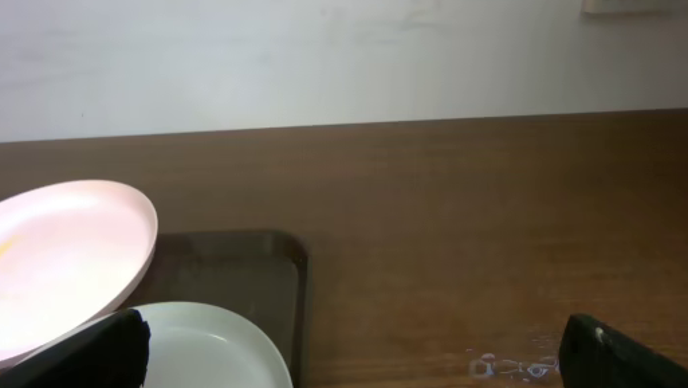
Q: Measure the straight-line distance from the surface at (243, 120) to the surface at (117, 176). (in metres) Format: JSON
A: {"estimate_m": 0.181}
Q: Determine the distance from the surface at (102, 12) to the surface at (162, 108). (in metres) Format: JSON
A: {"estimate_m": 0.136}
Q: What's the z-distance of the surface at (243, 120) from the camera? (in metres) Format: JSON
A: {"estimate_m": 0.618}
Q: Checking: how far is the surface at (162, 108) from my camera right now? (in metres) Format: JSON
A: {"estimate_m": 0.604}
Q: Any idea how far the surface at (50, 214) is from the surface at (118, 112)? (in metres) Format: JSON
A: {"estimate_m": 0.246}
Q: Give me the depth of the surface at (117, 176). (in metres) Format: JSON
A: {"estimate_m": 0.523}
